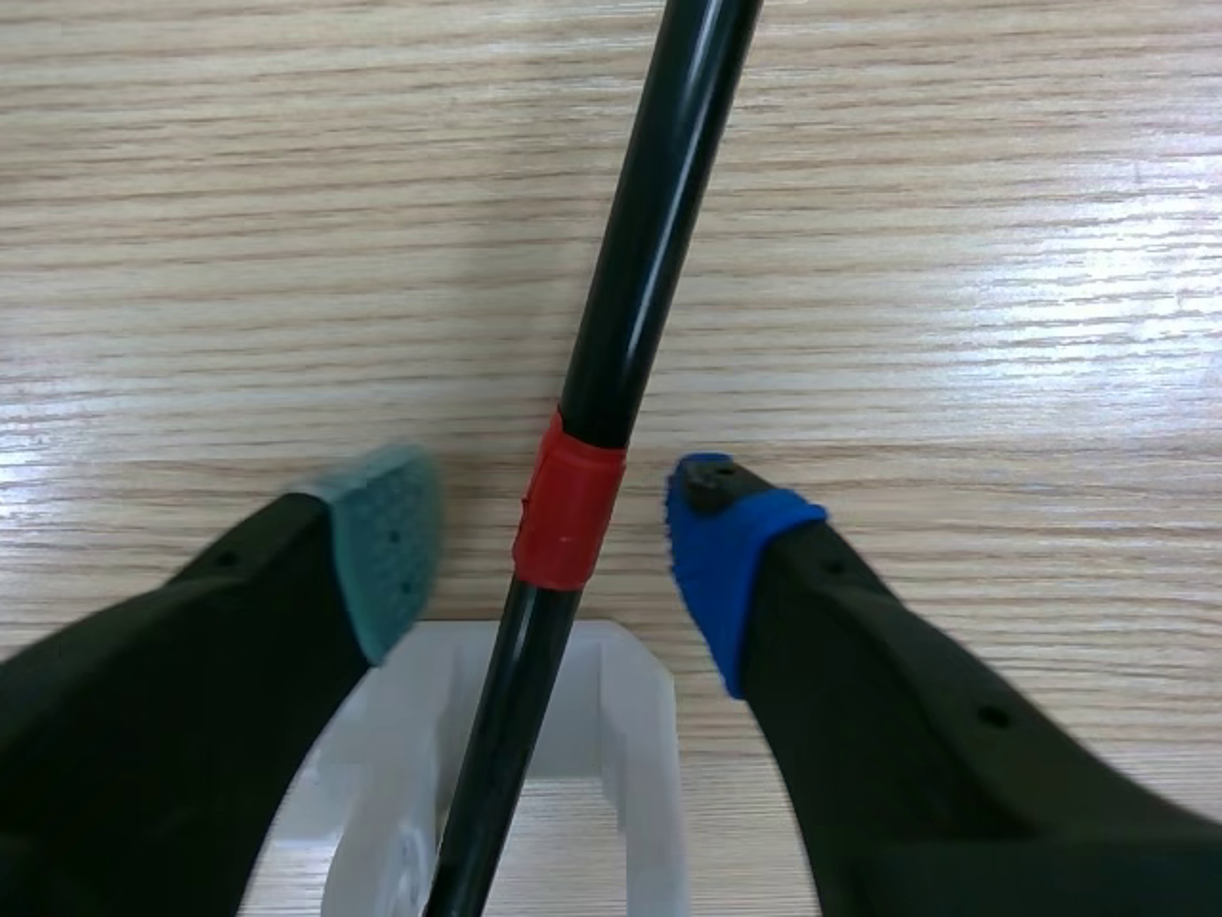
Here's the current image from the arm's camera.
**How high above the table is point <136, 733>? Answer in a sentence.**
It's 9.0 cm up.

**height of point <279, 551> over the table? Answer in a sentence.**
Its height is 6.8 cm.

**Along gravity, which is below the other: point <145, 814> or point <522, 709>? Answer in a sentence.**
Point <522, 709> is lower.

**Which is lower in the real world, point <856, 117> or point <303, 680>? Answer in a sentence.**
It's point <856, 117>.

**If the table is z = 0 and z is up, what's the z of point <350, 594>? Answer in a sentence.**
Its height is 5.8 cm.

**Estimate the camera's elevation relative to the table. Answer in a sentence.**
It's 13.1 cm up.

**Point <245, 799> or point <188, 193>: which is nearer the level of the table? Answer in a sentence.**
It's point <188, 193>.

